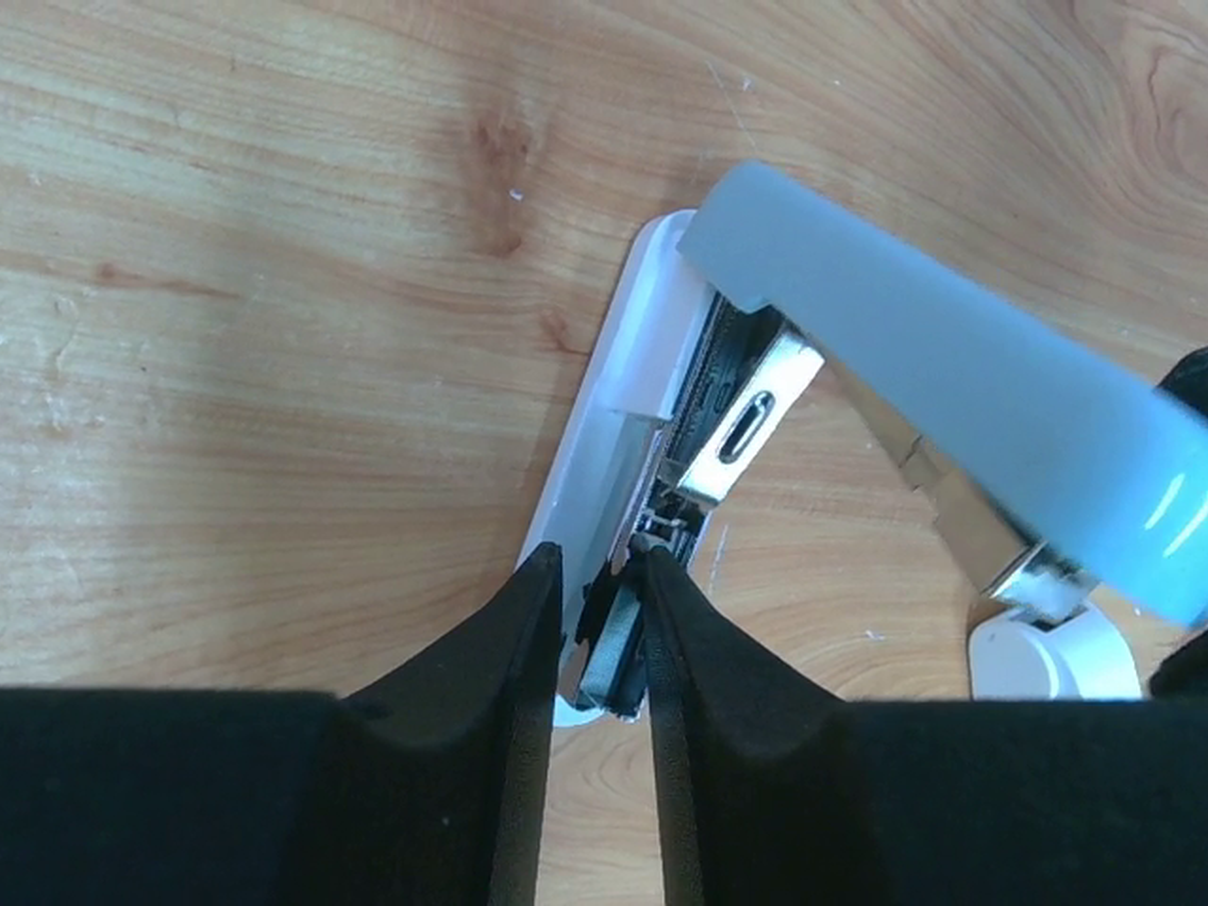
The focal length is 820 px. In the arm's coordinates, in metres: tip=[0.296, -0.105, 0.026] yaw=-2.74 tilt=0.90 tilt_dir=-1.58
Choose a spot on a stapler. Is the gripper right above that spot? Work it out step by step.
Stapler: at (1091, 489)
Where the gripper would land: (599, 562)
Offset right in the picture ≈ 0.007 m
Offset up in the picture ≈ 0.022 m
Picture right, in the arm's axes = (cos(yaw), sin(yaw)) = (cos(-2.74), sin(-2.74)) = (-0.920, -0.391)
Picture up, in the arm's axes = (-sin(yaw), cos(yaw)) = (0.391, -0.920)
Move = offset right × picture right + offset up × picture up = 0.007 × (-0.920, -0.391) + 0.022 × (0.391, -0.920) = (0.002, -0.023) m
Target = tip + move = (0.296, -0.105) + (0.002, -0.023) = (0.298, -0.128) m
Length of the move = √(0.002² + (-0.023)²) = 0.023 m
Lined up (within 0.02 m)? 0.023 ≥ 0.02, so no
